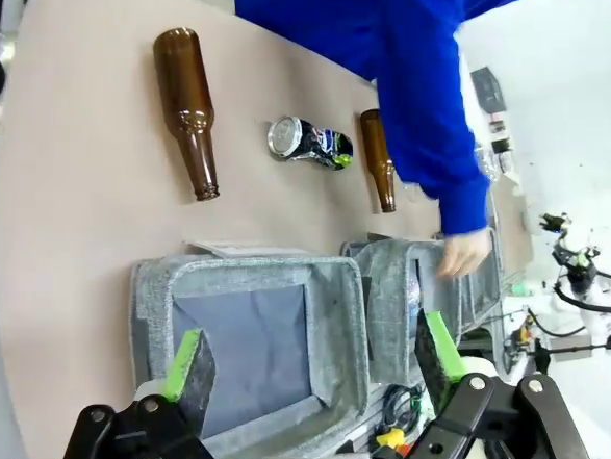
* **the spot at pixel 542,396 range from camera:** 8.2 cm.
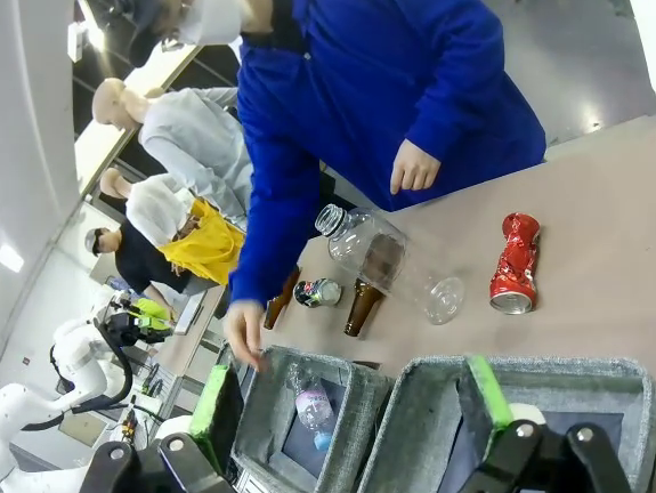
* **the crushed dark blue can at 317,293 range from camera:** 85.7 cm.
